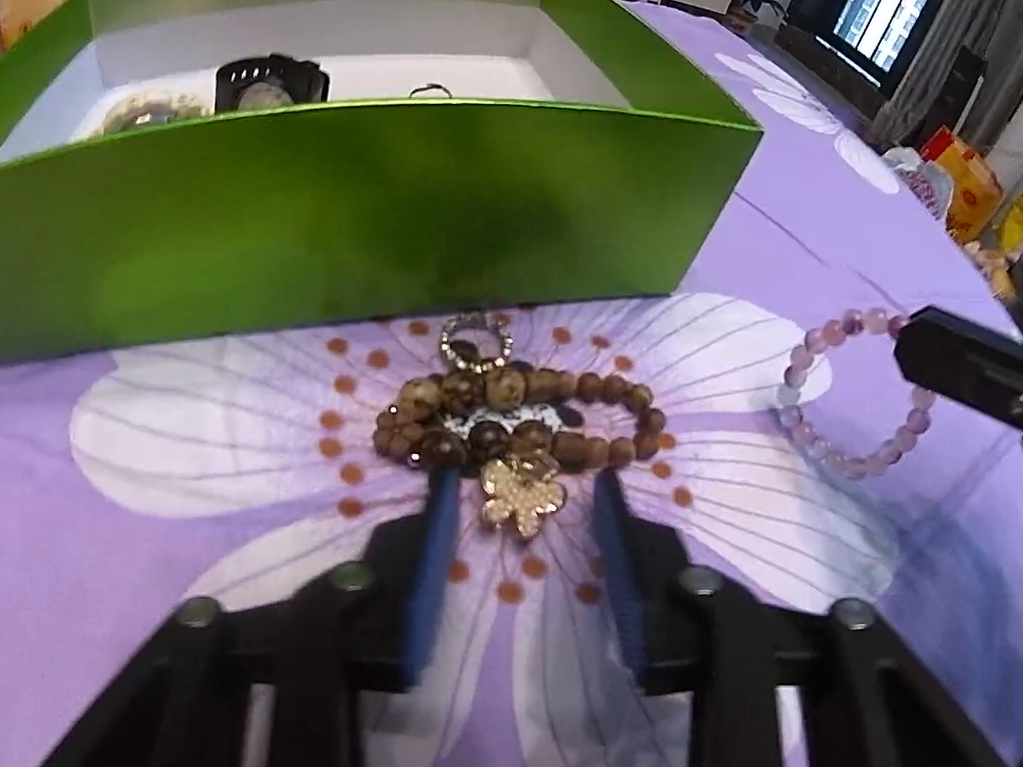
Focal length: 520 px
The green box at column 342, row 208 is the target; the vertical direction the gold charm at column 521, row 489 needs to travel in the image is up.
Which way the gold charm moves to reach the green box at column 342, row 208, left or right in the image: left.
